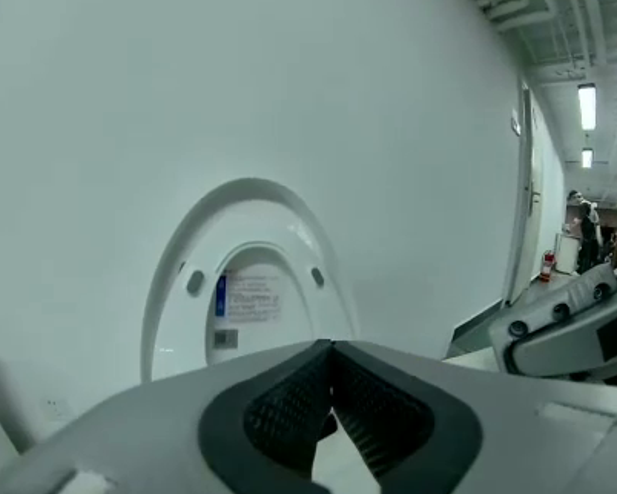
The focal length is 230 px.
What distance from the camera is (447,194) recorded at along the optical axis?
2.723 ft

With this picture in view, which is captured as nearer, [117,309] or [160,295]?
[160,295]

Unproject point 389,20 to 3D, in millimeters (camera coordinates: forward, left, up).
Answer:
(541, -257, 755)

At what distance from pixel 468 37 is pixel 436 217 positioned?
1.069 metres

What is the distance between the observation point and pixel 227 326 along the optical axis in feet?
1.360

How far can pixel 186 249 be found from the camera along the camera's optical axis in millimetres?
353

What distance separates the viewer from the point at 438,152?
29.76 inches

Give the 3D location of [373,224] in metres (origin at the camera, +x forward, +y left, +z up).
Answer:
(0.653, -0.190, 0.064)

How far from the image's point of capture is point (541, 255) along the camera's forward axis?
2236mm

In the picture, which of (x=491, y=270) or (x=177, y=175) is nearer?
(x=177, y=175)

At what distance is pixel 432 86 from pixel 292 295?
888 millimetres

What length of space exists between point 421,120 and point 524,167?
1.516 meters

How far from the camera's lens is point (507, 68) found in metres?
1.068

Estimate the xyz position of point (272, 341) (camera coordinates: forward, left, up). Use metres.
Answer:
(0.450, 0.073, -0.190)

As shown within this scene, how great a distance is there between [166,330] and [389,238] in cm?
62.3

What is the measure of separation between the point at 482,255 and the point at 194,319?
4.610 feet

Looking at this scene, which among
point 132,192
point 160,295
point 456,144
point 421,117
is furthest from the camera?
point 456,144

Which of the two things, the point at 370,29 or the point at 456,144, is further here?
the point at 456,144

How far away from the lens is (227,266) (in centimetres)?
41.7

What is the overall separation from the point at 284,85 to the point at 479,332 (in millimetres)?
1670

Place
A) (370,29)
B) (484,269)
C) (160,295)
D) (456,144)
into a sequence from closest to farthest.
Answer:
(160,295) → (370,29) → (456,144) → (484,269)

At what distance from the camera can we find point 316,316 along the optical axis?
43.4 centimetres

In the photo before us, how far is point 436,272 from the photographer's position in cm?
89.4
